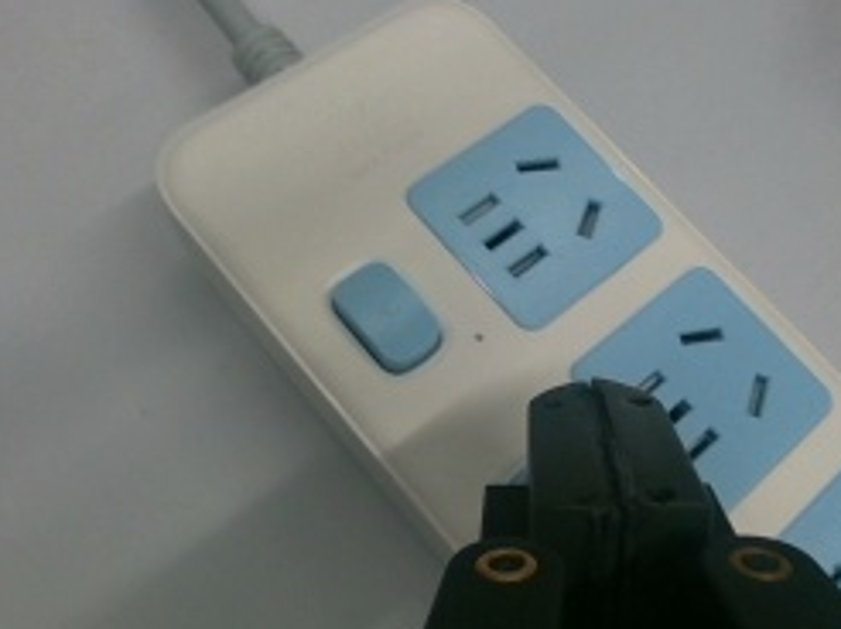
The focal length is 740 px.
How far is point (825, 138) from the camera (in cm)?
18.0
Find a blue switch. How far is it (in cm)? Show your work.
Position in the image: (381, 309)
Opposite edges: (353, 275), (423, 359)
Apparent size = √((423 - 353)² + (359 - 275)²) = 109 px
Physical size ≈ 1.8 cm
Distance = focal length × physical size / apparent size = 740 × 1.8 / 109 = 12.2 cm
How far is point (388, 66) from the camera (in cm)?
13.4
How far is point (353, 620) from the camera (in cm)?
13.3
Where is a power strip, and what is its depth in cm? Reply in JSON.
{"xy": [463, 268], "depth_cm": 12.4}
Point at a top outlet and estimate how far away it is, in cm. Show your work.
Position in the image: (528, 206)
Opposite edges: (473, 145), (598, 282)
Apparent size = √((598 - 473)² + (282 - 145)²) = 185 px
Physical size ≈ 3.3 cm
Distance = focal length × physical size / apparent size = 740 × 3.3 / 185 = 13.2 cm
